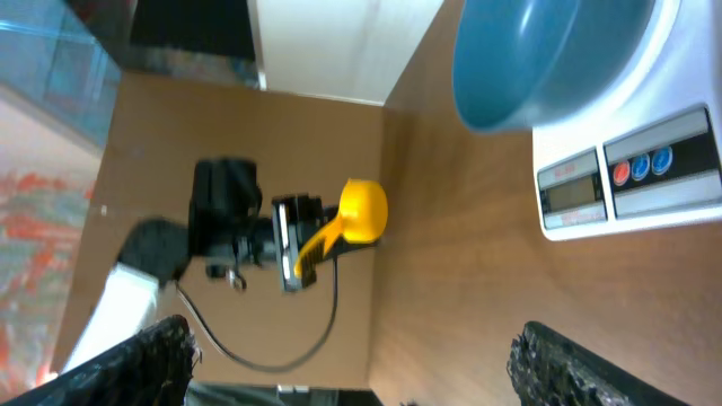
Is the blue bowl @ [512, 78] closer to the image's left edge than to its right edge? no
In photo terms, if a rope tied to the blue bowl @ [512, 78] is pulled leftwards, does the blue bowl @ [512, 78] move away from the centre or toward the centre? toward the centre
